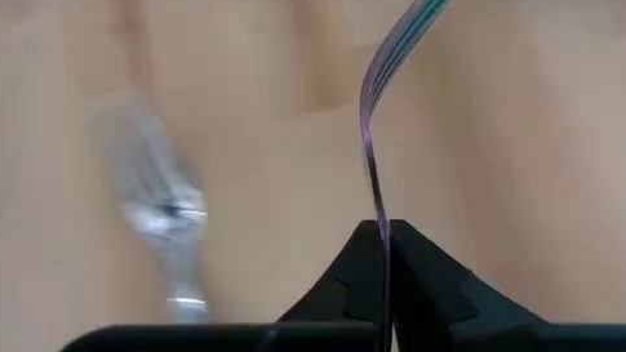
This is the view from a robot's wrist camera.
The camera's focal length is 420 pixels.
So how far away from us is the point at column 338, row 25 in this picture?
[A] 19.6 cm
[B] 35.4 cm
A
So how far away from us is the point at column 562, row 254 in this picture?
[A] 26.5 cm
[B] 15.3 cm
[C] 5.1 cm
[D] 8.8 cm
B
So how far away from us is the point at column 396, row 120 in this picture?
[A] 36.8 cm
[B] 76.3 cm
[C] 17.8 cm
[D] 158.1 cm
C
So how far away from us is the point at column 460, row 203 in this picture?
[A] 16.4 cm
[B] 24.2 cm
A
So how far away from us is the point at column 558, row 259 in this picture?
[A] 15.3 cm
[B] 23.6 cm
A
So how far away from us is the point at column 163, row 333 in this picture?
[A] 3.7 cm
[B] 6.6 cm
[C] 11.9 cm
A
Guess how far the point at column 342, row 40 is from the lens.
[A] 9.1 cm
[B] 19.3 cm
B
